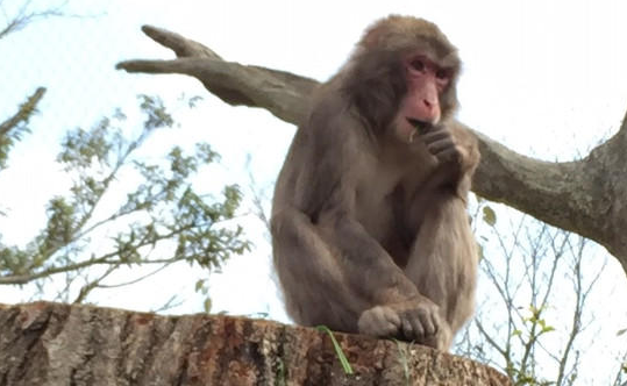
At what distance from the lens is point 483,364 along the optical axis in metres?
3.70

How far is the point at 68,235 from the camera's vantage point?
1238cm

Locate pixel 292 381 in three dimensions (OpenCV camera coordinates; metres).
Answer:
(-0.06, 0.58, 3.34)

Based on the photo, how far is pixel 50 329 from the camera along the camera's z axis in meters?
3.33

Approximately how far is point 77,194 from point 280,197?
290 inches

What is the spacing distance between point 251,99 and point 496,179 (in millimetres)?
2038

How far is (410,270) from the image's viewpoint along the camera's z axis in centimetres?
508

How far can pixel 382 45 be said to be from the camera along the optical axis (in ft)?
17.8

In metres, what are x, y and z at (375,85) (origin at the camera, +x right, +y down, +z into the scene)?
(0.30, -0.52, 5.31)

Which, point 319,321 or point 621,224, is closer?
point 319,321

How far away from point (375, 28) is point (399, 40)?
0.29m

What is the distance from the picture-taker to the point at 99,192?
12.6 m

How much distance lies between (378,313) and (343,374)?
0.99m

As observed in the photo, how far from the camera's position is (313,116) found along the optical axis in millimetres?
5312

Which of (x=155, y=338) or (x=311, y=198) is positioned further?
(x=311, y=198)

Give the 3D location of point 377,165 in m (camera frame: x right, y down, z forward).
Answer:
(0.31, -0.13, 5.37)

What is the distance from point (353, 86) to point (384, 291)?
112 centimetres

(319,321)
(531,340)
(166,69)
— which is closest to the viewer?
(319,321)

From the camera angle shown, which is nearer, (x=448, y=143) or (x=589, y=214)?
(x=448, y=143)

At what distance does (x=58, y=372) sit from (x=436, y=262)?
2.19 m

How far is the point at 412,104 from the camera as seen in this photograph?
5.16m

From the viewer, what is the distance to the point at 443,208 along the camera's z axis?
5188 millimetres

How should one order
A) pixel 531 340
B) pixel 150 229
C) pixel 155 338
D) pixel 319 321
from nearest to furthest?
pixel 155 338 → pixel 319 321 → pixel 531 340 → pixel 150 229
